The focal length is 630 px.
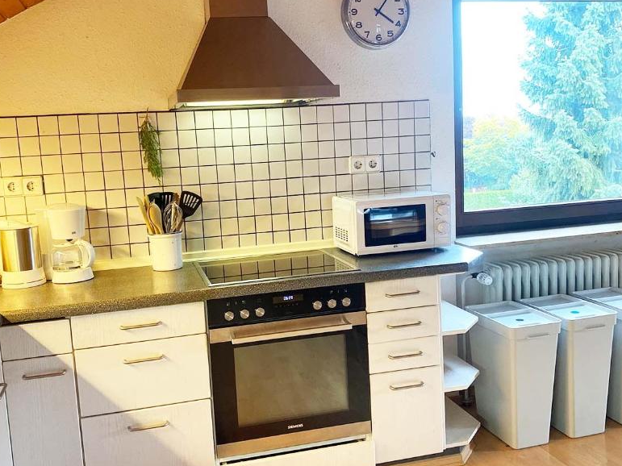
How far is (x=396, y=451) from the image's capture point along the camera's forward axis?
8.39ft

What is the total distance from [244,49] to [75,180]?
2.96ft

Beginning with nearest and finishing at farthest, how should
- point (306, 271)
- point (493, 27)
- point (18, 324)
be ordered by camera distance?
1. point (18, 324)
2. point (306, 271)
3. point (493, 27)

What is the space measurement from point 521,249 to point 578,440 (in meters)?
0.95

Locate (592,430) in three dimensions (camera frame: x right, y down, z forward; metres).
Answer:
(1.24, 0.88, 2.86)

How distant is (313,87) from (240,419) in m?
1.26

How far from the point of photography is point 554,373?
283cm

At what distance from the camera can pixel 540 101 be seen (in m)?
3.32

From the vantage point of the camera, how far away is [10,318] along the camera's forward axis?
205cm

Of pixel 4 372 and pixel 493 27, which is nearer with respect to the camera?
pixel 4 372

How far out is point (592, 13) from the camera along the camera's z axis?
11.0 feet

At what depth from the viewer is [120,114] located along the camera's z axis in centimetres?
263

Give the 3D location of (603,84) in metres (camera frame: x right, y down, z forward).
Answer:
(1.55, -0.79, 3.42)

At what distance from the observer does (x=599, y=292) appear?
3.21 m

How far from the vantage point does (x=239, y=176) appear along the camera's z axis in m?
2.82

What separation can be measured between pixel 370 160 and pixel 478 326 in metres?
0.90

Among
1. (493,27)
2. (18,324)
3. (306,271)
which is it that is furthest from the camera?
(493,27)

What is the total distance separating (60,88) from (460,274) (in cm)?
205

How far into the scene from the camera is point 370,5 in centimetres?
285

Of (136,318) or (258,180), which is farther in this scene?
(258,180)

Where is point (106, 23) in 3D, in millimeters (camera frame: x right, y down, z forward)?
(-839, -861, 2576)

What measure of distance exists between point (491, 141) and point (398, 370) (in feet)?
4.53

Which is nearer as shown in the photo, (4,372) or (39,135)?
(4,372)
